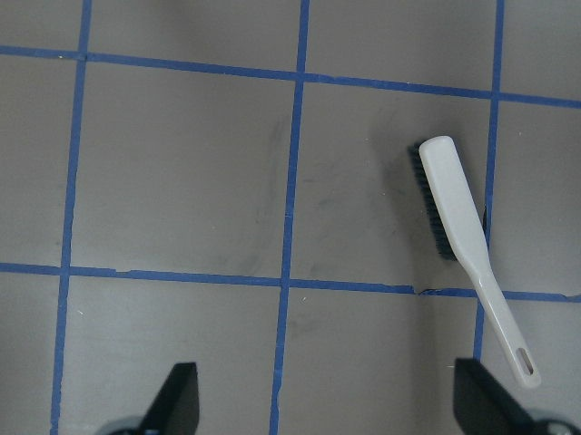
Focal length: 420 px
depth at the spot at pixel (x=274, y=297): 48.5 cm
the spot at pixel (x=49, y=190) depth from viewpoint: 46.2 cm
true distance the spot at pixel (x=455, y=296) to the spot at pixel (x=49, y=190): 48.1 cm
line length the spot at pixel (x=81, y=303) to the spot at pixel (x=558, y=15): 65.8 cm
